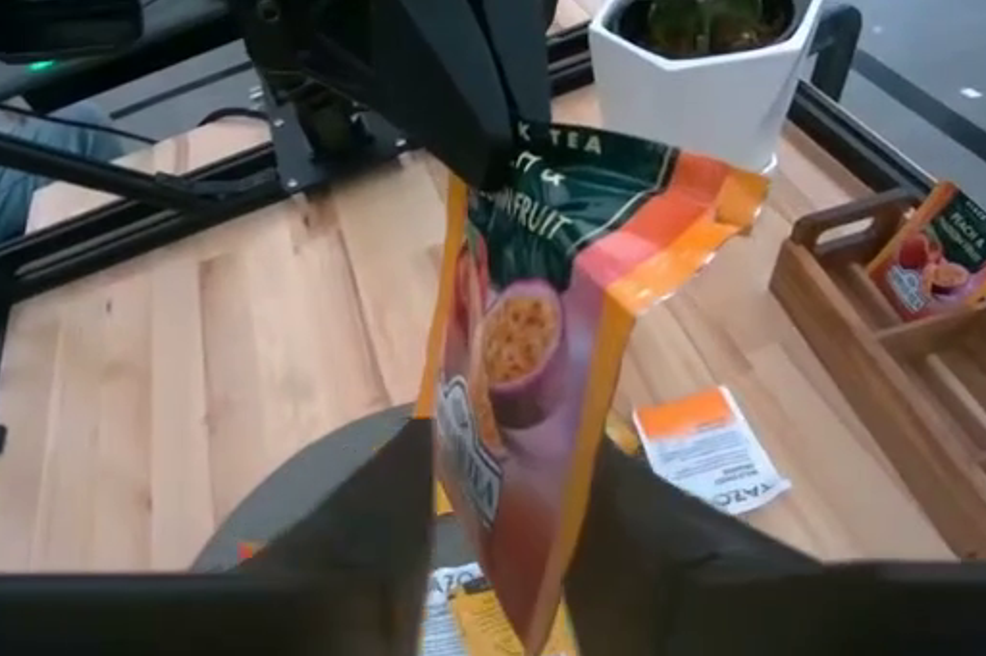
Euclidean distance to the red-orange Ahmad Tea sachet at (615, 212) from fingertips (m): 0.05
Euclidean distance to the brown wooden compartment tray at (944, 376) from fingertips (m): 0.38
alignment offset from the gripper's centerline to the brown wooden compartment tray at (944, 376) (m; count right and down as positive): 0.29, 0.09
